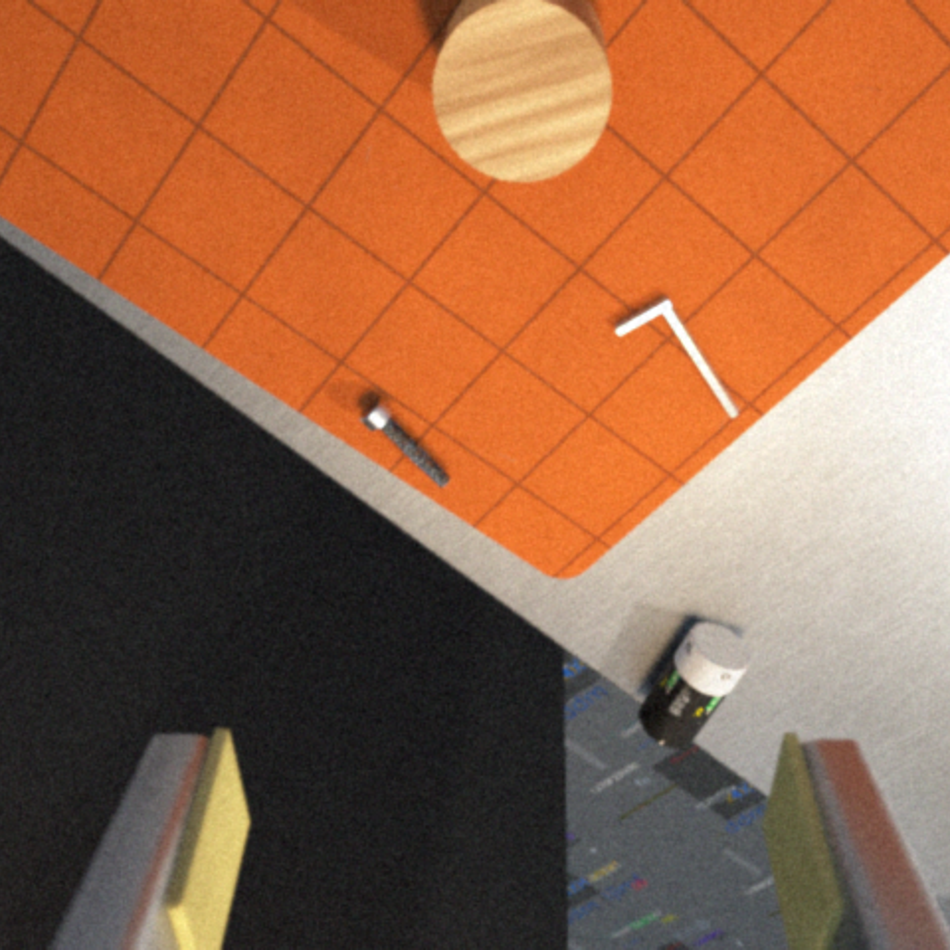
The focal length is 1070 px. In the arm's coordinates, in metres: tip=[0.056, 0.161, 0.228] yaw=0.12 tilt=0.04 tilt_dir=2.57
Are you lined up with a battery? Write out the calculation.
Battery: pixel (693, 685)
Going straight down, the gripper lands at: (532, 146)
Error right in the picture ≈ 0.067 m
Error up in the picture ≈ -0.219 m
Picture right, in the arm's axes = (cos(yaw), sin(yaw)) = (cos(0.12), sin(0.12)) = (0.993, 0.120)
Picture up, in the arm's axes = (-sin(yaw), cos(yaw)) = (-0.120, 0.993)
Move = error right · picture right + error up · picture up = 0.067 · (0.993, 0.120) + (-0.219) · (-0.120, 0.993) = (0.093, -0.209) m
New position = tip + move = (0.056, 0.161) + (0.093, -0.209) = (0.149, -0.048) m
Length of the move = √(0.093² + (-0.209)²) = 0.229 m
Lined up (within 0.02 m)? 0.229 ≥ 0.02, so no
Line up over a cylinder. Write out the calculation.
Cylinder: pixel (523, 86)
Going straight down, the gripper lands at: (532, 146)
Error right in the picture ≈ -0.002 m
Error up in the picture ≈ 0.016 m
Picture right, in the arm's axes = (cos(yaw), sin(yaw)) = (cos(0.12), sin(0.12)) = (0.993, 0.120)
Picture up, in the arm's axes = (-sin(yaw), cos(yaw)) = (-0.120, 0.993)
Move = error right · picture right + error up · picture up = -0.002 · (0.993, 0.120) + 0.016 · (-0.120, 0.993) = (-0.004, 0.016) m
New position = tip + move = (0.056, 0.161) + (-0.004, 0.016) = (0.052, 0.177) m
Length of the move = √((-0.004)² + 0.016²) = 0.016 m
Lined up to begin with (within 0.02 m)? 0.016 < 0.02, so yes
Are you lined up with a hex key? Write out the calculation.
Hex key: pixel (687, 343)
Going straight down, the gripper lands at: (532, 146)
Error right in the picture ≈ 0.053 m
Error up in the picture ≈ -0.076 m
Picture right, in the arm's axes = (cos(yaw), sin(yaw)) = (cos(0.12), sin(0.12)) = (0.993, 0.120)
Picture up, in the arm's axes = (-sin(yaw), cos(yaw)) = (-0.120, 0.993)
Move = error right · picture right + error up · picture up = 0.053 · (0.993, 0.120) + (-0.076) · (-0.120, 0.993) = (0.062, -0.069) m
New position = tip + move = (0.056, 0.161) + (0.062, -0.069) = (0.118, 0.092) m
Length of the move = √(0.062² + (-0.069)²) = 0.093 m
Lined up (within 0.02 m)? 0.093 ≥ 0.02, so no
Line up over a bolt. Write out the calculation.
Bolt: pixel (382, 420)
Going straight down, the gripper lands at: (532, 146)
Error right in the picture ≈ -0.050 m
Error up in the picture ≈ -0.105 m
Picture right, in the arm's axes = (cos(yaw), sin(yaw)) = (cos(0.12), sin(0.12)) = (0.993, 0.120)
Picture up, in the arm's axes = (-sin(yaw), cos(yaw)) = (-0.120, 0.993)
Move = error right · picture right + error up · picture up = -0.050 · (0.993, 0.120) + (-0.105) · (-0.120, 0.993) = (-0.037, -0.110) m
New position = tip + move = (0.056, 0.161) + (-0.037, -0.110) = (0.019, 0.051) m
Length of the move = √((-0.037)² + (-0.110)²) = 0.116 m
Lined up to begin with (within 0.02 m)? 0.116 ≥ 0.02, so no
